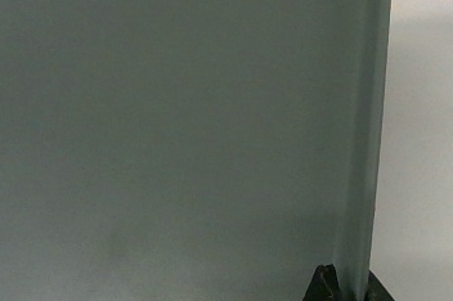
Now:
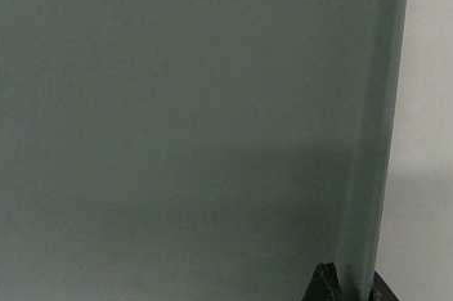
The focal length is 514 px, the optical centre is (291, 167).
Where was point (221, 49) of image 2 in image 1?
[222, 69]
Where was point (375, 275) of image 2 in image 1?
on the gripper
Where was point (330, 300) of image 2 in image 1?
on the gripper
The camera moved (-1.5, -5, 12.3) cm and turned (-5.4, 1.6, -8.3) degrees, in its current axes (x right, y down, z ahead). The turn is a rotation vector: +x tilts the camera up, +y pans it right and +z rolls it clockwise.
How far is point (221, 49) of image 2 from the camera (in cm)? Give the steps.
Match in image 1: (222, 69)
Lens distortion: small
With the camera's turn undone = (222, 69) rotated by (5.4, -1.6, 8.3) degrees = (224, 7)
Shift in y = 7 − 49 = -42 px
Pixels from centre = 7 − 167 = -160 px
Depth = (focal length × move down − pixels from centre × move ahead) / shift = (514 × (-5) − (-160) × 12.3) / (-42) = (-2570 − (-1968)) / (-42) = -602 / (-42) = 14.3 cm
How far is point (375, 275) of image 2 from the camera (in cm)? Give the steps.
Match in image 1: it moves with the camera, so can't triangulate
Depth ≈ 9.4 cm
